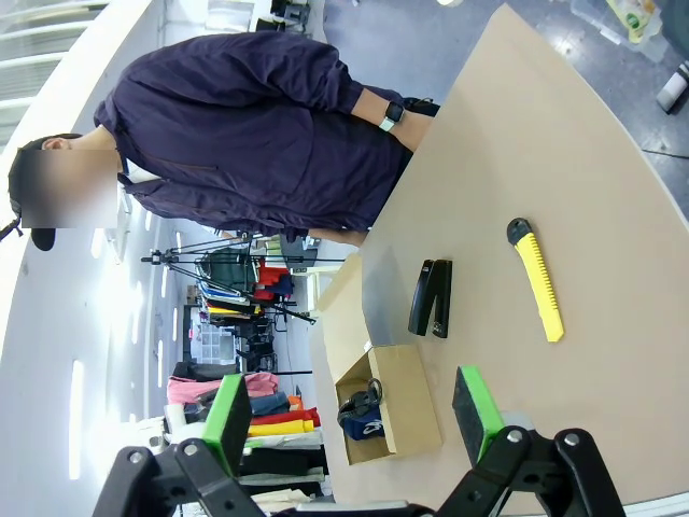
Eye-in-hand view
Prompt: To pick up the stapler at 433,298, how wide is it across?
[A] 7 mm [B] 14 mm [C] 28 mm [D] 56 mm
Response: [D] 56 mm

